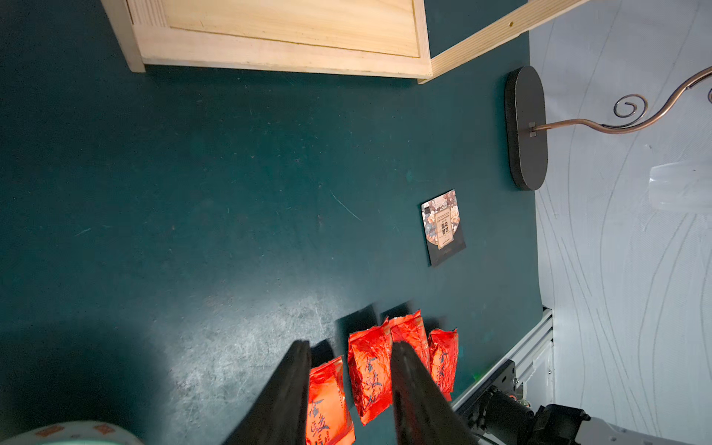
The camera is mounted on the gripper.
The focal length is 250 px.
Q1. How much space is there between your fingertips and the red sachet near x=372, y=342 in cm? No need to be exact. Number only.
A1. 19

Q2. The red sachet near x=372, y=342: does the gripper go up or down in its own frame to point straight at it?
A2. down

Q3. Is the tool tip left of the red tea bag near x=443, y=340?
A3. yes

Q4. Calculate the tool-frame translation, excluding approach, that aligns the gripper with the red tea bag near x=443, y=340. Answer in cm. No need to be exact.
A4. 12 right, 20 down

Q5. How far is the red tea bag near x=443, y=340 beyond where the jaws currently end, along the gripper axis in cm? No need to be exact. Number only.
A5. 17

